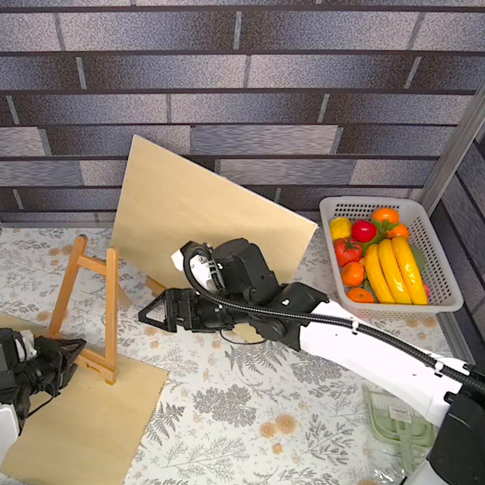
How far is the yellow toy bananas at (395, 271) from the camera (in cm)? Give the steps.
Edge pixels: (388, 238), (402, 304)
Physical size ≈ 15.5 cm
Size in pixels = √((402 − 388)² + (304 − 238)²) = 67 px
Focal length ≈ 440 px
Distance = focal length × physical size ÷ size in pixels = 440 × 15.5 ÷ 67 = 101.8 cm
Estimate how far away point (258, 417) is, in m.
0.90
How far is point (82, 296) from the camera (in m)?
1.09
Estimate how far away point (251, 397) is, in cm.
92.3
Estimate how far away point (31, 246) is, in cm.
118.9
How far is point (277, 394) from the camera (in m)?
0.92
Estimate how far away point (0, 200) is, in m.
1.22
